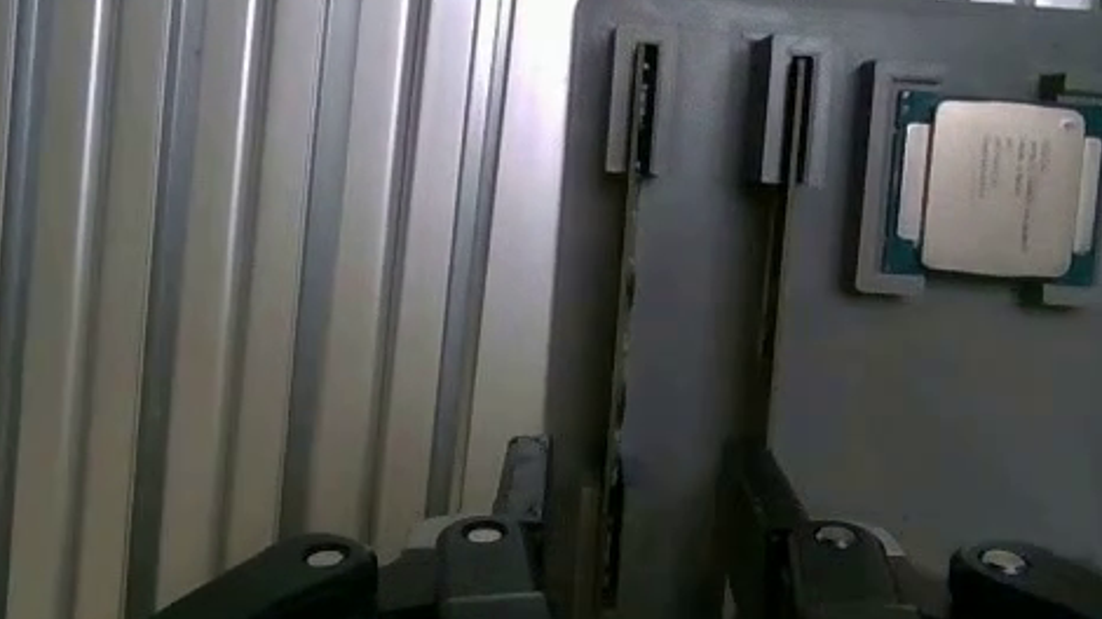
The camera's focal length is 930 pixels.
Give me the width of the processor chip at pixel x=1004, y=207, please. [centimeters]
3.9 cm

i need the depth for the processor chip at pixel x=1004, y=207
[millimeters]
223 mm

